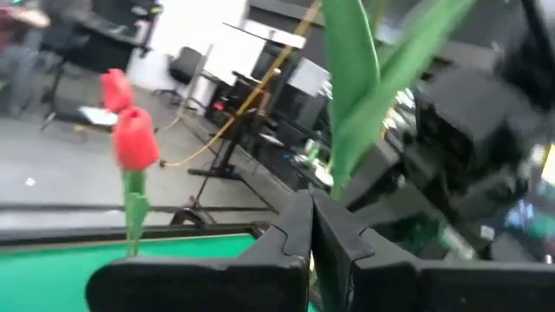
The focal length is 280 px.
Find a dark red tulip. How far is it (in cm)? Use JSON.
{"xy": [137, 152], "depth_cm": 20.1}
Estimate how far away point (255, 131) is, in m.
2.438
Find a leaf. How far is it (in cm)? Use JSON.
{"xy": [355, 133], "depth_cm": 12.1}
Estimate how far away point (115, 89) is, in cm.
29.7
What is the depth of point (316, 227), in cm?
9.0
